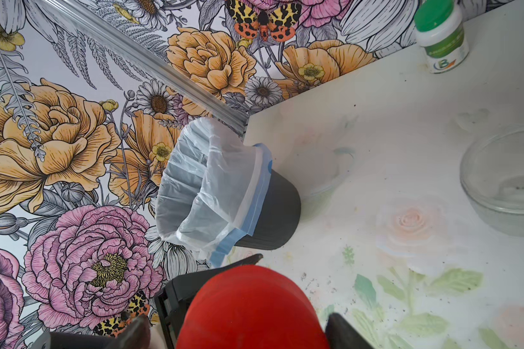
Question: Quick one: depth of the jar near (438, 19)?
Answer: about 29.6 cm

Question: Need to align with the jar near (438, 19): what's my horizontal and vertical correction?
Answer: right 27.3 cm, up 16.4 cm

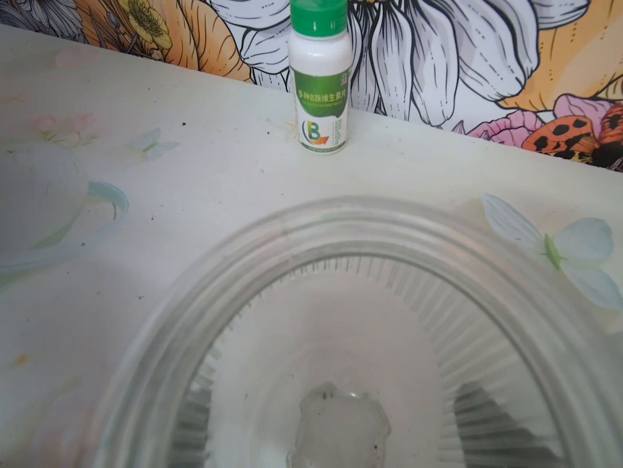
Question: Quick one: depth of the green cap near (318, 16)?
Answer: about 17.4 cm

Question: Need to align with the green cap near (318, 16): what's my horizontal and vertical correction?
Answer: left 1.5 cm, up 13.6 cm

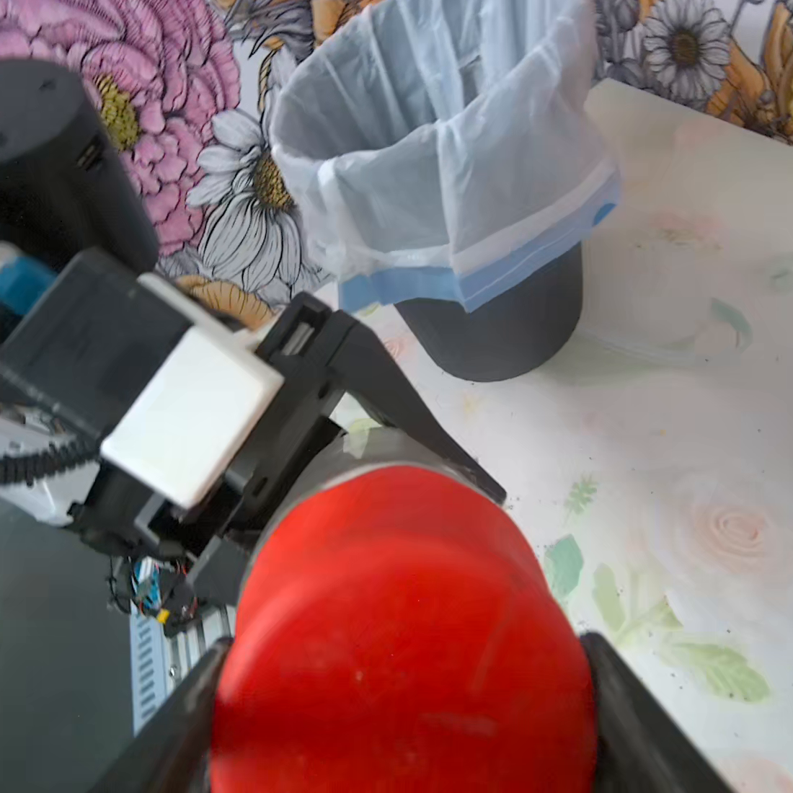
Question: Quick one: depth of the red lid near (406, 674)?
Answer: about 6.9 cm

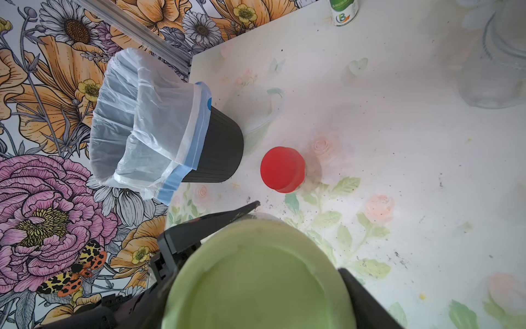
Question: Quick one: depth of the red lid near (282, 162)?
Answer: about 29.0 cm

